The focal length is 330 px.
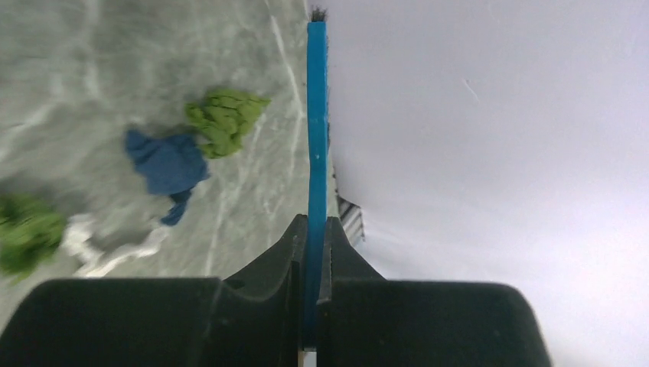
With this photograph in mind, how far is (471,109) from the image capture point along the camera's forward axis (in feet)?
0.970

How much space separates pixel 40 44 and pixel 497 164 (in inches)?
13.41

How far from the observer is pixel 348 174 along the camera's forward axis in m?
0.468

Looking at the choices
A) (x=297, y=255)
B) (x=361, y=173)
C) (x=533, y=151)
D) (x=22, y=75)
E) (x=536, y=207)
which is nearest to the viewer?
(x=297, y=255)

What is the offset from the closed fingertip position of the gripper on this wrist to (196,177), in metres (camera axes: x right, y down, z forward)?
(-0.088, -0.022, 0.083)

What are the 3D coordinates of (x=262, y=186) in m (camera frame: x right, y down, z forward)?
(-0.065, 0.004, 0.321)

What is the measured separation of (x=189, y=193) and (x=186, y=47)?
3.84 inches

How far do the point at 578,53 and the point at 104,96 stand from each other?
0.300 metres

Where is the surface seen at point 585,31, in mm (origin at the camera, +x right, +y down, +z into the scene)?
(166, -98, 214)

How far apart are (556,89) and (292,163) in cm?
23.7

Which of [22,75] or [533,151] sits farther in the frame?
[533,151]

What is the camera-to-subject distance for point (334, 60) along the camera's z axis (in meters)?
0.349

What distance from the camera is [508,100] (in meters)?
0.271

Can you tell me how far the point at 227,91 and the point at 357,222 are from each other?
13.50 inches

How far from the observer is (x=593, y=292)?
1.136 ft

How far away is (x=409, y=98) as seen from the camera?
12.84 inches

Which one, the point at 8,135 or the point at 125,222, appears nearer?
the point at 8,135

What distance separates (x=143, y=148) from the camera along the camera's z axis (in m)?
0.200

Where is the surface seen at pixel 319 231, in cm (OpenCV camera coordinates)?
(-0.4, 1.8, 11.9)

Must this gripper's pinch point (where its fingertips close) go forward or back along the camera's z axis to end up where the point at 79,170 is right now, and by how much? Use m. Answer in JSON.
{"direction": "forward", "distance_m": 0.036}

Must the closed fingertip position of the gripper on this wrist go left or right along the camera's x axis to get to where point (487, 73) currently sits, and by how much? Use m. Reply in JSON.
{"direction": "right", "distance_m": 0.133}

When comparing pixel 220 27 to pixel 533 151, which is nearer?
pixel 220 27

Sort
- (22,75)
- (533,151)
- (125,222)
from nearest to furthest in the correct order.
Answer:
(22,75) → (125,222) → (533,151)

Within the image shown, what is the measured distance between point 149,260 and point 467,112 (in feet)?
0.951

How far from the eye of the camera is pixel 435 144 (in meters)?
0.344

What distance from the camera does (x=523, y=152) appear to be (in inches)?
11.51

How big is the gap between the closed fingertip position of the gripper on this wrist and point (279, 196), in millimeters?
205
